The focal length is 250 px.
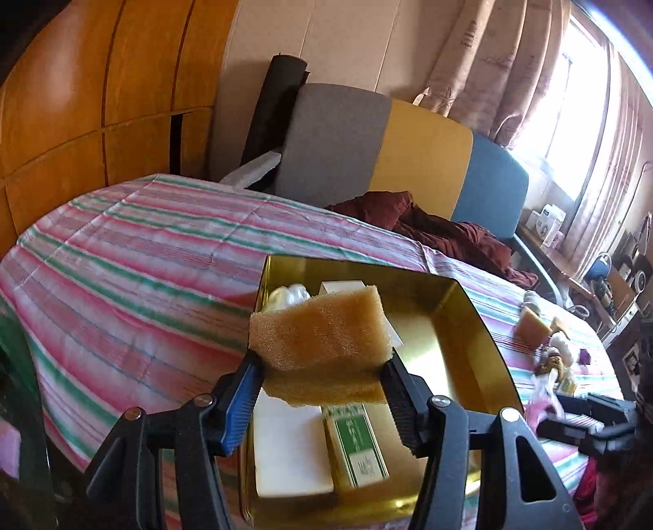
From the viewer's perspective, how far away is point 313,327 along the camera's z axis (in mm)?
104

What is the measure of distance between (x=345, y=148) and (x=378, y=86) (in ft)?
1.47

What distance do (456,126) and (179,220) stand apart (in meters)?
1.06

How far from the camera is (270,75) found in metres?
0.81

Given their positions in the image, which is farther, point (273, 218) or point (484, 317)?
point (273, 218)

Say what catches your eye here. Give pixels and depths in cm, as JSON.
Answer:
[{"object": "gold tray", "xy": [478, 326], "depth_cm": 27.8}, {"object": "tan sponge", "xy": [318, 330], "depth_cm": 10.3}]

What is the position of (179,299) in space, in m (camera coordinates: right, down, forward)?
(-0.174, 0.017, 0.274)

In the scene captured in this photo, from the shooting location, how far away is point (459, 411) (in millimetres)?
65

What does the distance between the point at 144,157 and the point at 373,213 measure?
0.86 meters

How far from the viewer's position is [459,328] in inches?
12.22

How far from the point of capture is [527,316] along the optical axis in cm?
34.5

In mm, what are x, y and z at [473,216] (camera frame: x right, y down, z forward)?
(657, -296, 917)

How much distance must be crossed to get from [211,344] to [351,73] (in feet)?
4.15

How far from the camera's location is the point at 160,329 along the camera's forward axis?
23.6 centimetres

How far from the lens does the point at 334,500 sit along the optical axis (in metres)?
0.15

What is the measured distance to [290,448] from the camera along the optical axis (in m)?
0.16

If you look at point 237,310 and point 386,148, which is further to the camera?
point 386,148

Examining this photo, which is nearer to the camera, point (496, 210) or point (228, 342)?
point (228, 342)
